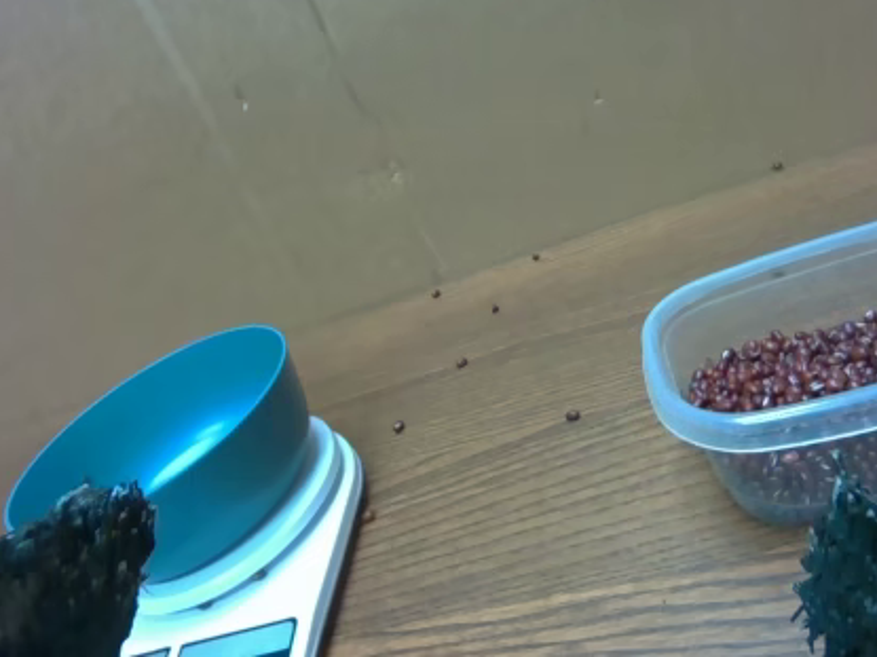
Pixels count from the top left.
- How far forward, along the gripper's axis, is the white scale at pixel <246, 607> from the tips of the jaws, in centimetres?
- Roughly 16.9 cm.
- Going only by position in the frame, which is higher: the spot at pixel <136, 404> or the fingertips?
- In the frame, the spot at pixel <136, 404> appears higher than the fingertips.
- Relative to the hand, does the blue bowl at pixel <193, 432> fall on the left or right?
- Left, I think.
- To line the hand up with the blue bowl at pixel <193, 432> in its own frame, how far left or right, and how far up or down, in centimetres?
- In the gripper frame, pointing the fingers straight at the blue bowl at pixel <193, 432> calls for a shift of 20.0 cm left and 21.7 cm down.
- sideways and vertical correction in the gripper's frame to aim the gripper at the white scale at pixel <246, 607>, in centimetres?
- To center the white scale at pixel <246, 607> on the tool axis, the gripper moves 12.2 cm left and 22.3 cm down.
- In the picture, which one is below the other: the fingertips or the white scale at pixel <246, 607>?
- In the picture, the white scale at pixel <246, 607> is below the fingertips.
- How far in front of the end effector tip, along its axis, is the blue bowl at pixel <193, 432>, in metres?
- The blue bowl at pixel <193, 432> is 0.301 m ahead.
